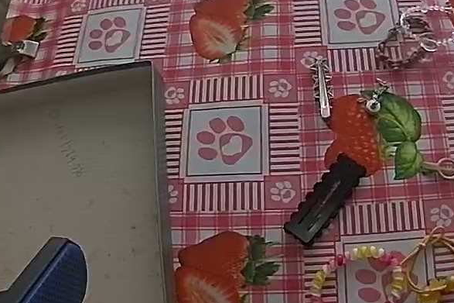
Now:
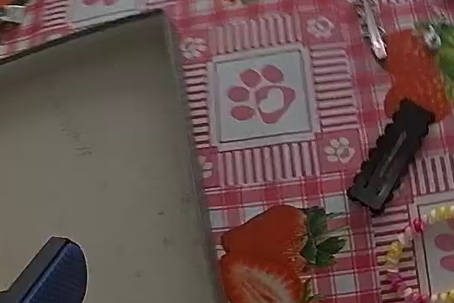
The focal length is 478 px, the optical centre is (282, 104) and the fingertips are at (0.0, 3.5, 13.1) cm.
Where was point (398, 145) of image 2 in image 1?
[331, 192]
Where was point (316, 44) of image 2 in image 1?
[275, 102]
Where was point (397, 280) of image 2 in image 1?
out of view
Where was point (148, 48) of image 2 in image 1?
[137, 92]
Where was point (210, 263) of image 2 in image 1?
[167, 273]
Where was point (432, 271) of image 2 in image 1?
[350, 299]
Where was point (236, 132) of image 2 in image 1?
[200, 169]
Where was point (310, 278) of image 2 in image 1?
[247, 294]
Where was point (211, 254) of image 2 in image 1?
[168, 265]
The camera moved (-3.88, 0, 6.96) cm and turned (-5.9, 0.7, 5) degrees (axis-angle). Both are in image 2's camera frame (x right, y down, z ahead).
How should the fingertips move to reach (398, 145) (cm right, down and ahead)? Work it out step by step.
In image 1: (331, 192)
Lens distortion: small
Without the rotation = (331, 192) rotated by (5.9, -0.7, -5) degrees = (330, 138)
Disparity in x = 330 - 398 = -68 px
Pixels from centre = 330 - 282 = 48 px
Depth = (focal length * move right - pixels from centre * move ahead) / disparity = (478 * (-3.88) - 48 * 6.96) / (-68) = (-1854.64 - 334.08) / (-68) = -2188.72 / (-68) = 32.2 cm
Right of the camera = (x - centre x) * depth / focal length = (398 - 282) * 32.2 / 478 = 7.8 cm
Down from the camera = (y - centre y) * depth / focal length = (145 - 104) * 32.2 / 478 = 2.8 cm
From the fingertips = (right, down, depth) - fingertips = (7.8, 2.8, 32.2) - (0.0, 3.5, 13.1) = (7.8, -0.7, 19.1) cm
Would closing now pinch that exact spot? no
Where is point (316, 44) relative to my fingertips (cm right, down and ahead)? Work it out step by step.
In image 1: (275, 102)
Lens distortion: small
Without the rotation = (275, 102) rotated by (5.9, -0.7, -5) degrees = (267, 54)
Disparity in x = 267 - 316 = -49 px
Pixels from centre = 267 - 282 = -15 px
Depth = (focal length * move right - pixels from centre * move ahead) / disparity = (478 * (-3.88) - (-15) * 6.96) / (-49) = (-1854.64 - (-104.4)) / (-49) = -1750.24 / (-49) = 35.7 cm
Right of the camera = (x - centre x) * depth / focal length = (316 - 282) * 35.7 / 478 = 2.5 cm
Down from the camera = (y - centre y) * depth / focal length = (44 - 104) * 35.7 / 478 = -4.5 cm
From the fingertips = (right, down, depth) - fingertips = (2.5, -4.5, 35.7) - (0.0, 3.5, 13.1) = (2.5, -8.0, 22.6) cm
Would closing now pinch that exact spot? no
